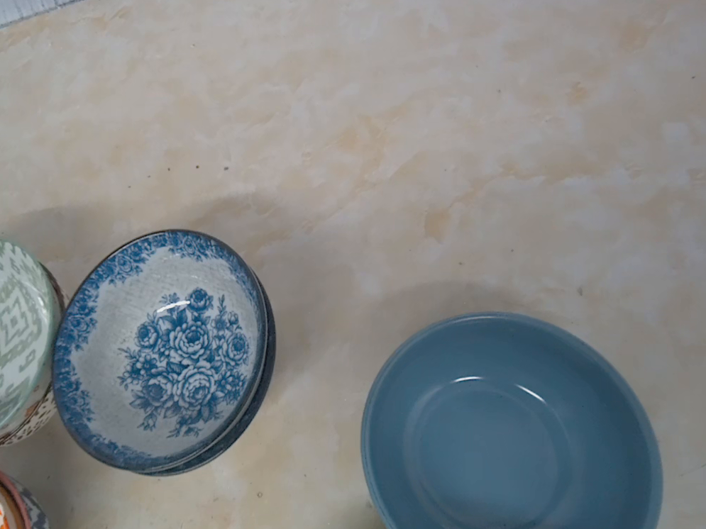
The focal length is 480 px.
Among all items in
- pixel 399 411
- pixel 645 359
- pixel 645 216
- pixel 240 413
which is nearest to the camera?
pixel 240 413

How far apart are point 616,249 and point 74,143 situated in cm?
37.8

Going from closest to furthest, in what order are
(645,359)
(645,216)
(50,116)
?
(645,359) < (645,216) < (50,116)

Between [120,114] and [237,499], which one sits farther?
[120,114]

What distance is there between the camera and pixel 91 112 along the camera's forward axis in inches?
14.38

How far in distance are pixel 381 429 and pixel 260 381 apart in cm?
6.2

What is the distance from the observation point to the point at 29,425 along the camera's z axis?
220mm

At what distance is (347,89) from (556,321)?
7.55 inches

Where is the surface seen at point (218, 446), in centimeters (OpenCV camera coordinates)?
(-6.2, 7.9, 21.0)

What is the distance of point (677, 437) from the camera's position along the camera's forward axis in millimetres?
257

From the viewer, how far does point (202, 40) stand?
1.241 ft

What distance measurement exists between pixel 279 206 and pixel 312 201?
0.022 meters

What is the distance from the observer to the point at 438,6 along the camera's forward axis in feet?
1.191

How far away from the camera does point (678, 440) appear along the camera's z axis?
0.843ft

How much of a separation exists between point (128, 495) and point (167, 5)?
366 mm

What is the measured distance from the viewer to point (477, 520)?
24.0cm

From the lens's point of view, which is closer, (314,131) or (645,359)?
(645,359)

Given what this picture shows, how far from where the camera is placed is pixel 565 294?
28.5 centimetres

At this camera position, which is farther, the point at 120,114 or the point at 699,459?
the point at 120,114

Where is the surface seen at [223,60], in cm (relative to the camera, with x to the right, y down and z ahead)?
(-10.4, -14.9, 36.8)

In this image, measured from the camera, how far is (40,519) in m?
0.209

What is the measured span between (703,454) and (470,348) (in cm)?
11.0

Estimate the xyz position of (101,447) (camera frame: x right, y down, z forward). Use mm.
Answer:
(-117, 80, 200)
